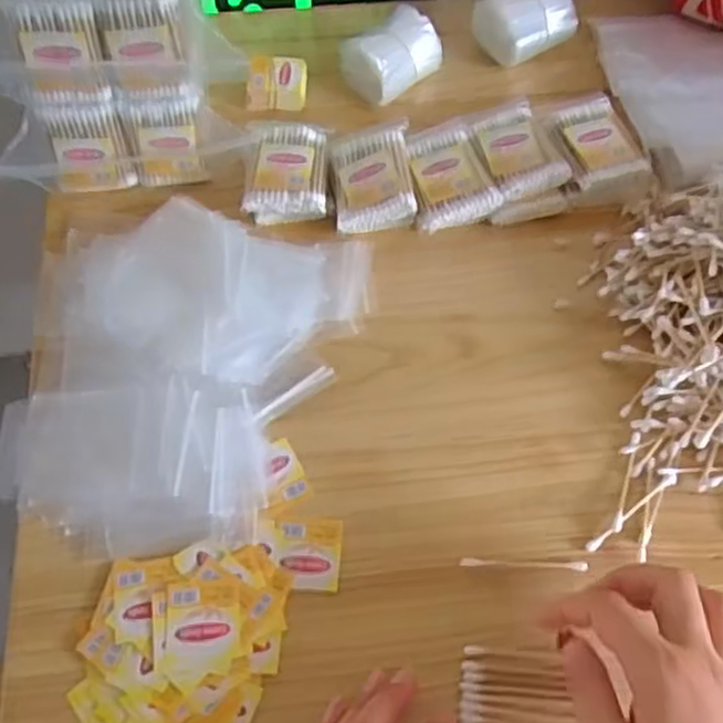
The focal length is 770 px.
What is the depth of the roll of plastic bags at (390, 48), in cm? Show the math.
Edge pixels: (346, 84), (434, 27)
Real span ≈ 8.7 cm
Span in the image = √((434 − 346)² + (84 − 27)²) = 105 px
Distance = focal length × real span / span in the image = 770 × 8.7 / 105 = 63.8 cm
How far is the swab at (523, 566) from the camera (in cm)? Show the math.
Edge pixels: (459, 562), (588, 566)
Real span ≈ 7.3 cm
Span in the image = √((588 − 459)² + (566 − 562)²) = 129 px
Distance = focal length × real span / span in the image = 770 × 7.3 / 129 = 43.6 cm
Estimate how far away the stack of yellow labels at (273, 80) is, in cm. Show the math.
Edge pixels: (246, 83), (307, 83)
Real span ≈ 5.0 cm
Span in the image = 307 − 246 = 61 px
Distance = focal length × real span / span in the image = 770 × 5.0 / 61 = 63.1 cm
